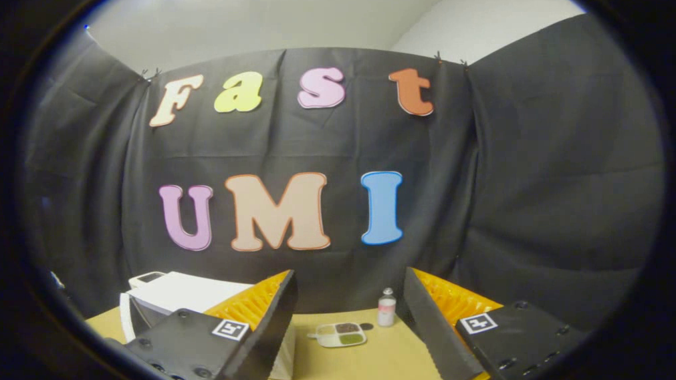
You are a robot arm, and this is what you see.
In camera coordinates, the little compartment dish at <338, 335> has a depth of 605mm.
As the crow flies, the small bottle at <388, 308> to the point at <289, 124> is 877mm.
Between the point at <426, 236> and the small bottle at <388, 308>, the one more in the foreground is the small bottle at <388, 308>.
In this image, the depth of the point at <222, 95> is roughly 765mm.
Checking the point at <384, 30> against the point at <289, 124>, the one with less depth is the point at <289, 124>.
